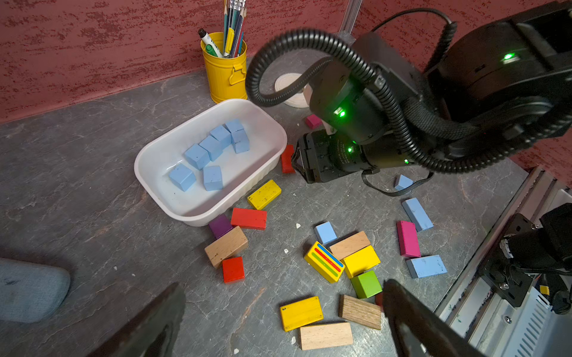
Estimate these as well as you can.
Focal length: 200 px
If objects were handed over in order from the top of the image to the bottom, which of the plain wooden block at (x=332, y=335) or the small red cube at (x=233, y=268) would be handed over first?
the small red cube
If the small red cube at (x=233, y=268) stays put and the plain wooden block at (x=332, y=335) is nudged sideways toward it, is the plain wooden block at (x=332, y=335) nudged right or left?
left
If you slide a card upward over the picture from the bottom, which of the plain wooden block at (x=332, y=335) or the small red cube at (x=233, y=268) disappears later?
the small red cube
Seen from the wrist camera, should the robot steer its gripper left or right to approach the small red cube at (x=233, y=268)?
left
